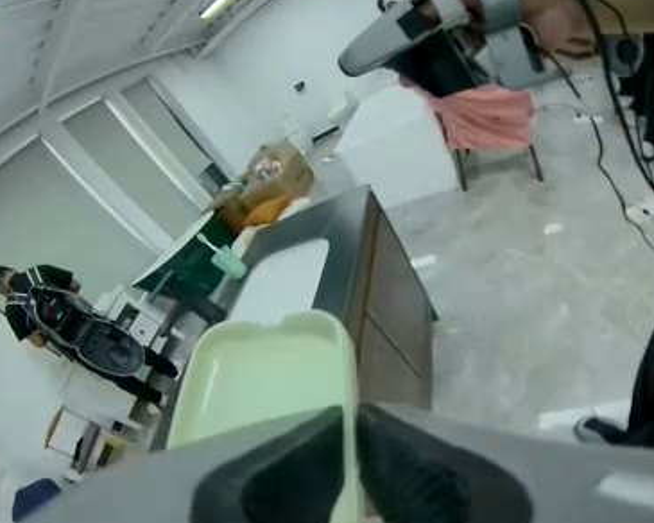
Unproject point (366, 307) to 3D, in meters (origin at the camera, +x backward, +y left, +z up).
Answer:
(-0.564, -0.084, -0.097)

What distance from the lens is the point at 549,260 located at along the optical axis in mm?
1046

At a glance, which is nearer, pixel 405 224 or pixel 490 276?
pixel 490 276

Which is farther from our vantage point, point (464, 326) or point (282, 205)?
point (282, 205)

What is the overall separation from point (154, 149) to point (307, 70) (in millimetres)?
2842

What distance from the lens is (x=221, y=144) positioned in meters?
4.110

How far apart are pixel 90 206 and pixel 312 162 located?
3.063 metres

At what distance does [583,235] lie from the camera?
1.003 metres

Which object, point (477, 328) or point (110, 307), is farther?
point (110, 307)

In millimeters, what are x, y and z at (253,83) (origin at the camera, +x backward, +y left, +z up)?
(-4475, 1376, 3308)

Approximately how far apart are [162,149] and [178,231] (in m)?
1.144

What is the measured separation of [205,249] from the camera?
2799 mm

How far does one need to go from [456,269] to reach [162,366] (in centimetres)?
225.5

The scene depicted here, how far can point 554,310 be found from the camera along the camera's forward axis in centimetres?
89.6

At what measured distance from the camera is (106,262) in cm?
250.3

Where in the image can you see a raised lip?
(350,439)

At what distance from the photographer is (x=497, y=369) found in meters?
0.893

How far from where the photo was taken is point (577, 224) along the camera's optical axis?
3.452 ft
